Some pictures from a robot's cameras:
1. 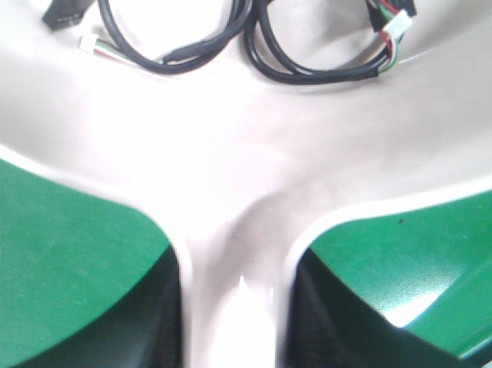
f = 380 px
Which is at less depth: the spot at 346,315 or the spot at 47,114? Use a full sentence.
Checking the spot at 346,315 against the spot at 47,114, the one with less depth is the spot at 346,315.
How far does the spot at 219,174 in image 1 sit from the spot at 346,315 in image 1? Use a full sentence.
The spot at 219,174 in image 1 lies at a distance from the spot at 346,315 in image 1 of about 2.8 in.
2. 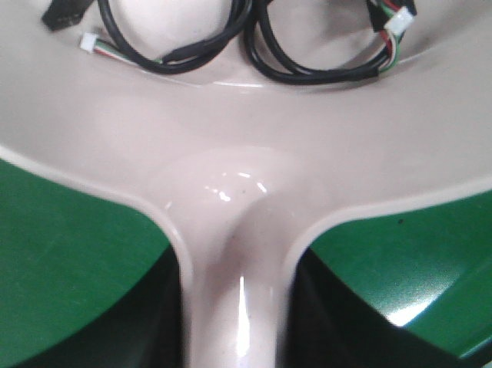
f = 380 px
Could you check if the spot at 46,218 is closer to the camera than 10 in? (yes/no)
Yes.
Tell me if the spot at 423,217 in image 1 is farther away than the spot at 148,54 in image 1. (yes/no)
Yes.
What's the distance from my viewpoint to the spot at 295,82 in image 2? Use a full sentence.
Along the camera's viewing axis, the spot at 295,82 in image 2 is 5.3 in out.
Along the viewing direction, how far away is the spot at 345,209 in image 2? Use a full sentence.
The depth of the spot at 345,209 in image 2 is 3.3 in.
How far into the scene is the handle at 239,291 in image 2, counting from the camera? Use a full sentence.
The handle at 239,291 in image 2 sits 4.0 in from the camera.
